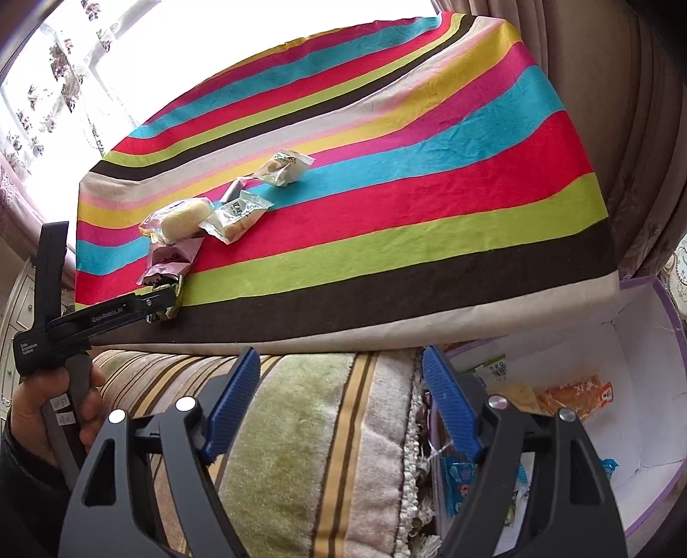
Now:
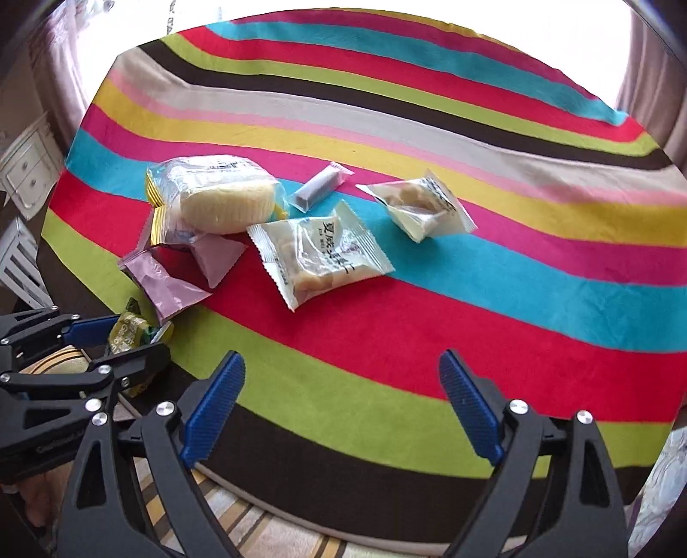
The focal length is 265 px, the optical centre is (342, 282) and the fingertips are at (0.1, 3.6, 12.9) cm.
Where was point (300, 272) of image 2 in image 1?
[224, 227]
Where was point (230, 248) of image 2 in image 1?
[196, 241]
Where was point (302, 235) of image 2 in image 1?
[223, 213]
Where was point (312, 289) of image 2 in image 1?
[235, 233]
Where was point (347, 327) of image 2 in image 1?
[257, 240]
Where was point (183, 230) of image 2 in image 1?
[169, 242]
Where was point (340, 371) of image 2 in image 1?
[257, 259]
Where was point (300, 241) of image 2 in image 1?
[222, 215]
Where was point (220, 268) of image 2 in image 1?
[193, 251]
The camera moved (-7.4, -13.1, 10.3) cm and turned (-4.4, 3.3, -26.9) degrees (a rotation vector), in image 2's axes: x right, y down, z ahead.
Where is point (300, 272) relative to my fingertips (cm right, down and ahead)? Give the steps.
In image 1: (224, 227)
Lens distortion: too large to triangulate
Depth by eye ≈ 15.1 cm
Right of the camera = (x - centre x) * depth / focal length = (300 - 342) * 15.1 / 265 = -2.4 cm
Down from the camera = (y - centre y) * depth / focal length = (272 - 282) * 15.1 / 265 = -0.6 cm
From the fingertips = (right, down, depth) - fingertips = (-2.4, -0.6, 15.1) - (0.1, 3.6, 12.9) = (-2.5, -4.2, 2.2) cm
If I closed now, would that point be between the fingertips? no
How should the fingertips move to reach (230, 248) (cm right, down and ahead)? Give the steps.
In image 1: (196, 241)
Lens distortion: too large to triangulate
Depth by eye ≈ 17.2 cm
Right of the camera ≈ -7.9 cm
Down from the camera ≈ -2.4 cm
From the fingertips = (right, down, depth) - fingertips = (-7.9, -2.4, 17.2) - (0.1, 3.6, 12.9) = (-8.0, -6.0, 4.3) cm
If I closed now, would that point be between the fingertips? no
